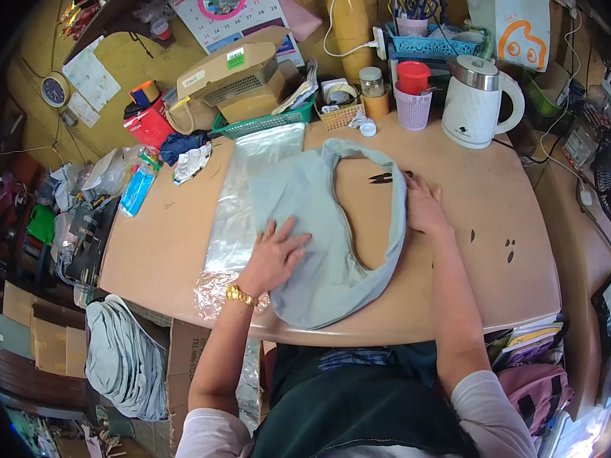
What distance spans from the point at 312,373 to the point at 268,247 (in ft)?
0.80

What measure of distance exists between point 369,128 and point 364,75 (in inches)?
5.77

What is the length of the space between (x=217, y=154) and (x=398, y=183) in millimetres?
587

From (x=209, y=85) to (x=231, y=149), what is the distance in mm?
243

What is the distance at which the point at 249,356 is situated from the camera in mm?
732

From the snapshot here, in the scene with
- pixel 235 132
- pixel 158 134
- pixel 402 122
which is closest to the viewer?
pixel 402 122

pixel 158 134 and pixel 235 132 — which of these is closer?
pixel 235 132

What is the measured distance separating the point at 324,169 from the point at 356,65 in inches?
14.14

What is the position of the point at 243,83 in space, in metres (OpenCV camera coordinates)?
(-0.169, -0.387, 0.522)

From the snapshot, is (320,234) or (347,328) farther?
(320,234)

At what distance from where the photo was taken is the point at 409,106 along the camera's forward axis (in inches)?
18.29

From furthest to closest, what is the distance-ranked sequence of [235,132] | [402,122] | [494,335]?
1. [235,132]
2. [402,122]
3. [494,335]

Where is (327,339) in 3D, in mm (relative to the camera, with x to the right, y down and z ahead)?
(38, 201, 392)

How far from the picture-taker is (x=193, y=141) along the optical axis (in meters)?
0.74

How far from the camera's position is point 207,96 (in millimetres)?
568

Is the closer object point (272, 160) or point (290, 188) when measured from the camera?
point (290, 188)

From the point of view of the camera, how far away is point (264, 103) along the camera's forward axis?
62.4cm

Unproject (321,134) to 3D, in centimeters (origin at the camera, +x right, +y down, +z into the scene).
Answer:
(4.2, -25.7, 60.5)

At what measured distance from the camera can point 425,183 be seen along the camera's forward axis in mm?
444

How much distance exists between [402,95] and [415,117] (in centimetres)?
6.9

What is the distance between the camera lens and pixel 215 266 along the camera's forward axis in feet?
1.69

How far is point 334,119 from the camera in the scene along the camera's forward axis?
1.891ft

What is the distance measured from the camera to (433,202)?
14.80 inches
